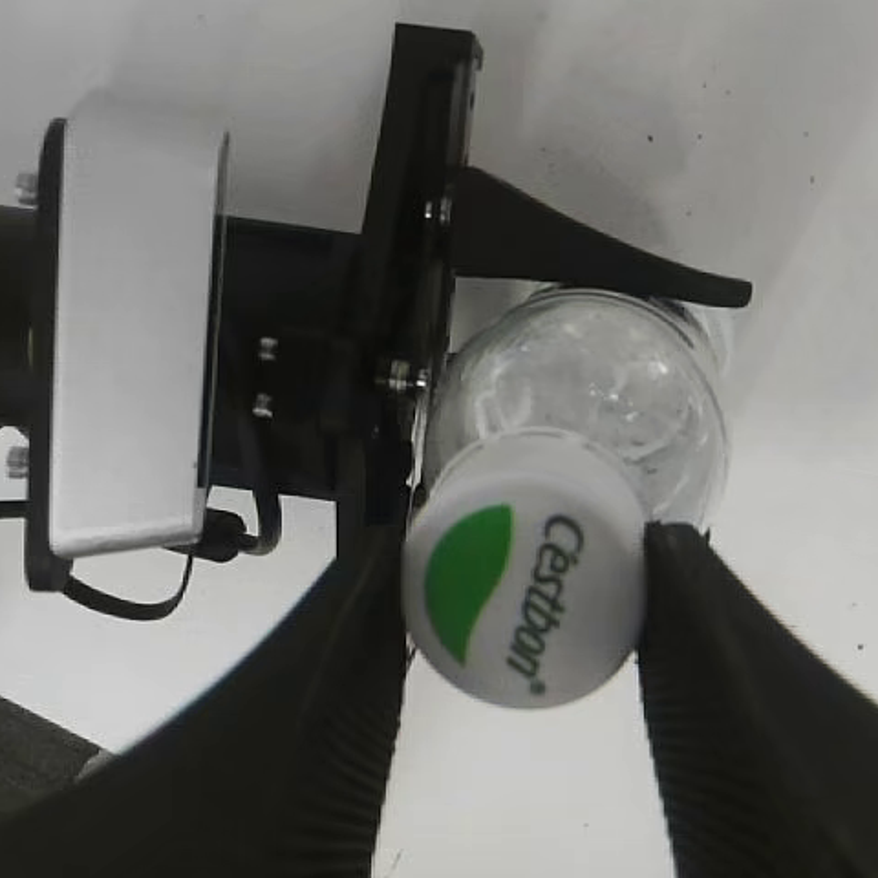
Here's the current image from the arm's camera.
Prompt: Can you tell how far the cap at x=525, y=593 is from the camera?
Response: The distance between the camera and the cap at x=525, y=593 comes out to 11.0 cm.

